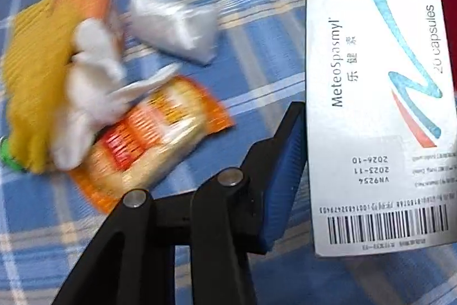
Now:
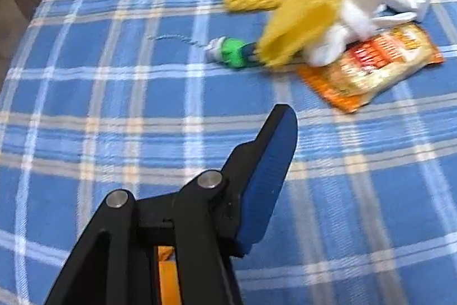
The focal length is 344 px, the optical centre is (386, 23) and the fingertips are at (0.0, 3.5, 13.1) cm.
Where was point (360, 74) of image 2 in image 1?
[114, 172]
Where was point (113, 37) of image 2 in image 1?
out of view
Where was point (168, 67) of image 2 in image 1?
out of view
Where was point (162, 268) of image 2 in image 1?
out of view
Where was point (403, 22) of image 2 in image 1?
[161, 84]
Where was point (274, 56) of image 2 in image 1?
[29, 161]
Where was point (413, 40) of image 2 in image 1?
[176, 108]
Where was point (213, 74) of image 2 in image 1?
[9, 179]
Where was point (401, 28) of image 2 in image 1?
[163, 90]
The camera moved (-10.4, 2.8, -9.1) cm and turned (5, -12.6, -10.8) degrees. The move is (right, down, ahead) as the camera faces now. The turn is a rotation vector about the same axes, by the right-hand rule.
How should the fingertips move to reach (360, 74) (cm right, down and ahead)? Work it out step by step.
In image 1: (114, 172)
Lens distortion: too large to triangulate
Depth ≈ 23.5 cm
Right of the camera = (x − centre x) × depth ÷ focal length = (360 − 386) × 23.5 ÷ 344 = -1.8 cm
Down from the camera = (y − centre y) × depth ÷ focal length = (74 − 23) × 23.5 ÷ 344 = 3.5 cm
Offset = (right, down, depth) − fingertips = (-1.8, 3.5, 23.5) − (0.0, 3.5, 13.1) = (-1.8, 0.0, 10.4) cm
Between the fingers? no
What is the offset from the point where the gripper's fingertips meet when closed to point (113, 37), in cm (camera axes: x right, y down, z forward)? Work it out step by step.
In image 1: out of view, so can't triangulate
Depth ≈ 22.9 cm
Right of the camera ≈ -23.7 cm
Down from the camera ≈ 1.2 cm
Offset = (right, down, depth) − fingertips = (-23.7, 1.2, 22.9) − (0.0, 3.5, 13.1) = (-23.7, -2.3, 9.8) cm
Between the fingers? no
